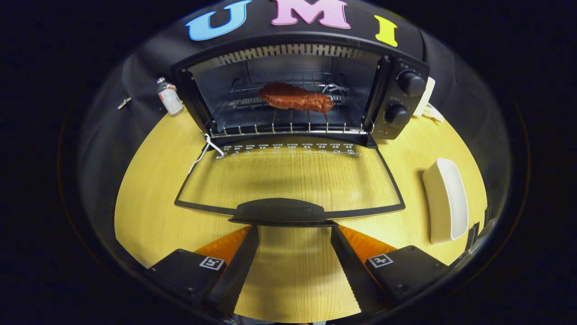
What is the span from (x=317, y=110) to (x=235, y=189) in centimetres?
16.7

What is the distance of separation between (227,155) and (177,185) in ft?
0.40

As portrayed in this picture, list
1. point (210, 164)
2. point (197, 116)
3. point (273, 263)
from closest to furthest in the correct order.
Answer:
point (273, 263) < point (197, 116) < point (210, 164)

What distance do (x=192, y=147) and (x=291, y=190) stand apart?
0.790ft

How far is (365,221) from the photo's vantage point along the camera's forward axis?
16.4cm

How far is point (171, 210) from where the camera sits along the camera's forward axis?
0.606 ft

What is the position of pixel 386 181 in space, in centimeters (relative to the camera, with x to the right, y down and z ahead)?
(14.2, 2.3, 19.3)

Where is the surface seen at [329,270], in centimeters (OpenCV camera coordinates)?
(4.3, 13.9, 13.2)

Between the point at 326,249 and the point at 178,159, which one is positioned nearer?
the point at 326,249

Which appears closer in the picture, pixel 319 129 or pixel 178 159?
pixel 319 129

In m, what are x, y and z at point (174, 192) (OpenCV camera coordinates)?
(-0.219, 0.050, 0.204)

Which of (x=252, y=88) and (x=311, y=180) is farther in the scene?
(x=252, y=88)

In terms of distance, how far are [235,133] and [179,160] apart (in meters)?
0.16

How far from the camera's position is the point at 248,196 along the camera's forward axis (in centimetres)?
19.5

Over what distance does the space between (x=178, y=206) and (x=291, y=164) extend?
0.21m

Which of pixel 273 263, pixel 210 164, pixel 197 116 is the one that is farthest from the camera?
pixel 210 164

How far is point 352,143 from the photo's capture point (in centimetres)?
19.7

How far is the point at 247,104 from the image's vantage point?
0.886 ft

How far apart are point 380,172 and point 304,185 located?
0.401ft

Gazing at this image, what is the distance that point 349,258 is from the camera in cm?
8.2

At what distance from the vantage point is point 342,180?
20.0 centimetres

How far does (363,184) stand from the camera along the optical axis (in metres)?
0.20

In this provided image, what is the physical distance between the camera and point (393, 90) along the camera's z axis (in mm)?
130
